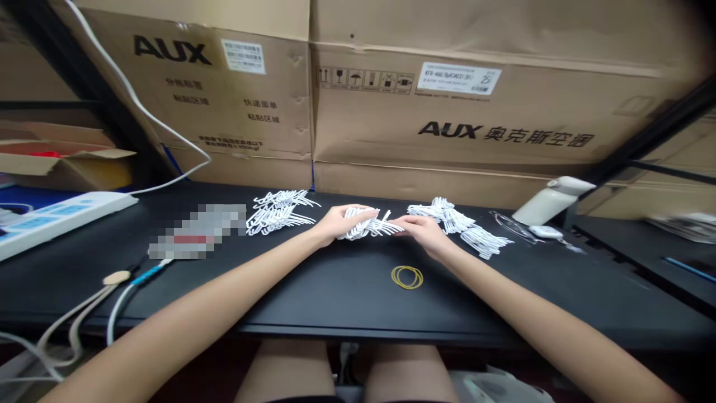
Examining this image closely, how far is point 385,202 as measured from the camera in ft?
1.721

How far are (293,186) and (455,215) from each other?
44.6cm

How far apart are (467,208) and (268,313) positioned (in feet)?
2.140

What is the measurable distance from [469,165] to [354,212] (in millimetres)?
362

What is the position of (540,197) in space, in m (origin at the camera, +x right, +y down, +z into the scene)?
(0.482, -0.015, 0.463)

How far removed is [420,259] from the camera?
34.4cm

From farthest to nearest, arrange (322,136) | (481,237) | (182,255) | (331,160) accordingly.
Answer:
(331,160), (322,136), (481,237), (182,255)

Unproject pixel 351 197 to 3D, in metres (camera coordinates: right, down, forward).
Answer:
(-0.018, -0.019, 0.542)

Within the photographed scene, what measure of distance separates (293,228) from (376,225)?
0.184m

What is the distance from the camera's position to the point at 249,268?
8.56 inches

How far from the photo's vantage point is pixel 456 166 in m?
0.461

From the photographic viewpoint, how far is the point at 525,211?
0.497 meters

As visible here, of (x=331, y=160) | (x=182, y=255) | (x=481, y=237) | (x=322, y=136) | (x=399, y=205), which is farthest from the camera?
(x=399, y=205)

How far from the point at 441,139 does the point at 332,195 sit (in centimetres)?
34.5

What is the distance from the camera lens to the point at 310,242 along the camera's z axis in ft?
0.865

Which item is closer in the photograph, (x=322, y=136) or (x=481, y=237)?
(x=481, y=237)

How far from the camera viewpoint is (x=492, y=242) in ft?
1.153

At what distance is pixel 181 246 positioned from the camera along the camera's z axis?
0.306 m

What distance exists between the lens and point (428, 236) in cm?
27.6

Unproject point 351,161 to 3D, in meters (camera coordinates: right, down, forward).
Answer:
(-0.015, -0.140, 0.452)

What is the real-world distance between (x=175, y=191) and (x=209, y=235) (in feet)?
0.731

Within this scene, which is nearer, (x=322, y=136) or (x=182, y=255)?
(x=182, y=255)

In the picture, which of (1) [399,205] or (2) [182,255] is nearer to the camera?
(2) [182,255]
